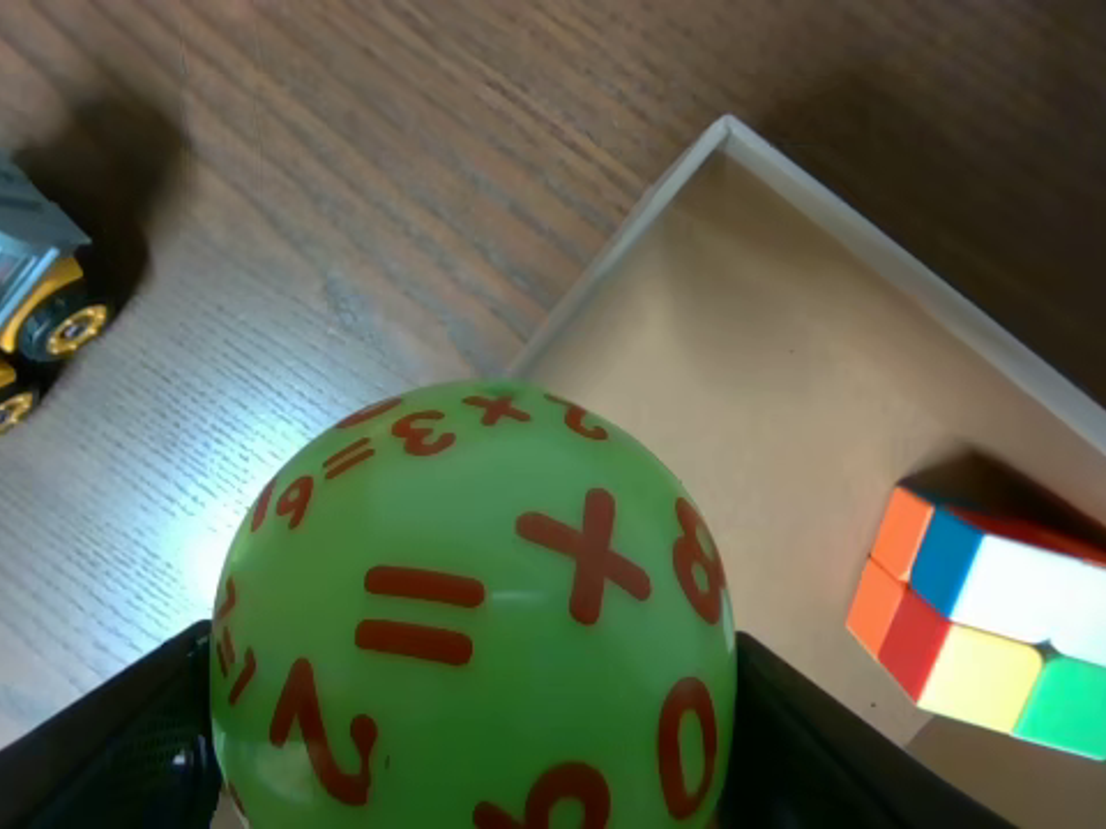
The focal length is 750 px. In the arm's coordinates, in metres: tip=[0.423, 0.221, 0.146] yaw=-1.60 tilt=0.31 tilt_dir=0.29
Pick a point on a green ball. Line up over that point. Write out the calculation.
Green ball: at (471, 675)
Going straight down, the gripper lands at: (466, 685)
Offset right in the picture ≈ 0.004 m
Offset up in the picture ≈ 0.014 m
Picture right, in the arm's axes = (cos(yaw), sin(yaw)) = (cos(-1.60), sin(-1.60)) = (-0.029, -1.000)
Picture up, in the arm's axes = (-sin(yaw), cos(yaw)) = (1.000, -0.029)
Move = offset right × picture right + offset up × picture up = 0.004 × (-0.029, -1.000) + 0.014 × (1.000, -0.029) = (0.014, -0.004) m
New position = tip + move = (0.423, 0.221) + (0.014, -0.004) = (0.437, 0.217) m
Distance to move = √(0.014² + (-0.004)²) = 0.015 m
Lined up already (within 0.02 m)? 0.015 < 0.02, so yes
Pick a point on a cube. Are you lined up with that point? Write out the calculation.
Cube: at (1014, 625)
Going straight down, the gripper lands at: (466, 685)
Offset right in the picture ≈ 0.128 m
Offset up in the picture ≈ -0.030 m, after correcting for the viewing angle (in raw pixels, the point is above the landing spot)
Picture right, in the arm's axes = (cos(yaw), sin(yaw)) = (cos(-1.60), sin(-1.60)) = (-0.029, -1.000)
Picture up, in the arm's axes = (-sin(yaw), cos(yaw)) = (1.000, -0.029)
Move = offset right × picture right + offset up × picture up = 0.128 × (-0.029, -1.000) + (-0.030) × (1.000, -0.029) = (-0.034, -0.127) m
New position = tip + move = (0.423, 0.221) + (-0.034, -0.127) = (0.389, 0.094) m
Distance to move = √((-0.034)² + (-0.127)²) = 0.131 m
Lined up (within 0.02 m)? 0.131 ≥ 0.02, so no
